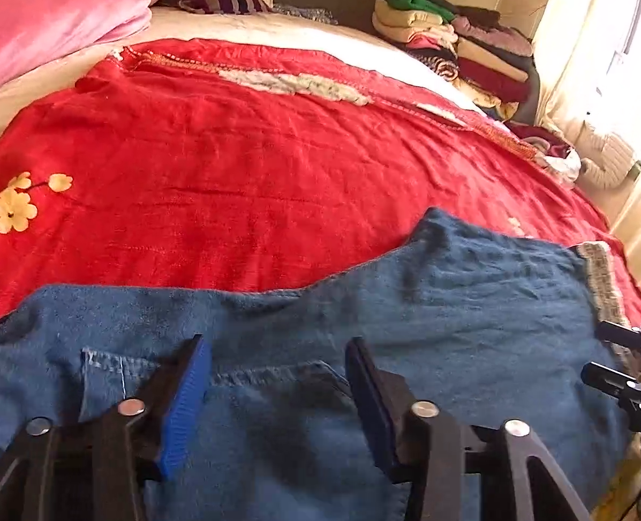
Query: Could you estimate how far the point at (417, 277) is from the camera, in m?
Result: 0.170 metres
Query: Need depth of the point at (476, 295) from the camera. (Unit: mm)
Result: 182 millimetres
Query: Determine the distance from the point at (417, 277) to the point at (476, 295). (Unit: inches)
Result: 1.8 inches
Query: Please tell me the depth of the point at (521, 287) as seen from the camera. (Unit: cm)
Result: 20.1 centimetres
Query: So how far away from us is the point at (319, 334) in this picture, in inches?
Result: 5.1 inches
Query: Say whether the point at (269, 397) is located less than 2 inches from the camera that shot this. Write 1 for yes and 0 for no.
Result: 0
